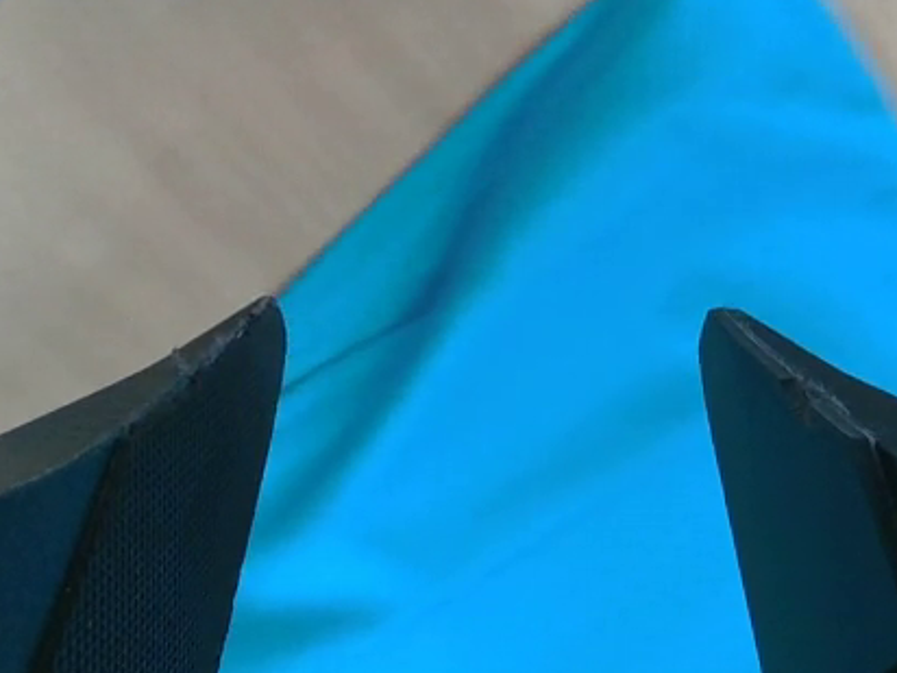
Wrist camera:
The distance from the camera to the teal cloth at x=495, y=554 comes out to 27.9 centimeters.
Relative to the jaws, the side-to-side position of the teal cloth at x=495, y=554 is 0.4 centimeters to the left.
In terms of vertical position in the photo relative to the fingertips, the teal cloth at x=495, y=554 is further down.
